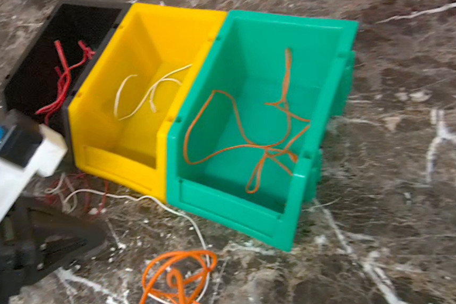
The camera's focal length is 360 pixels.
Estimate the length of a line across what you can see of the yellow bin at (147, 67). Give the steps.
Physical size ≈ 18.3 cm
Edge pixels: (108, 179), (166, 6)
Size in the image = √((166 − 108)² + (179 − 6)²) = 182 px
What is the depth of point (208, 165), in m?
0.37
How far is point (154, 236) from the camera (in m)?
0.36
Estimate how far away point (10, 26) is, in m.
0.62
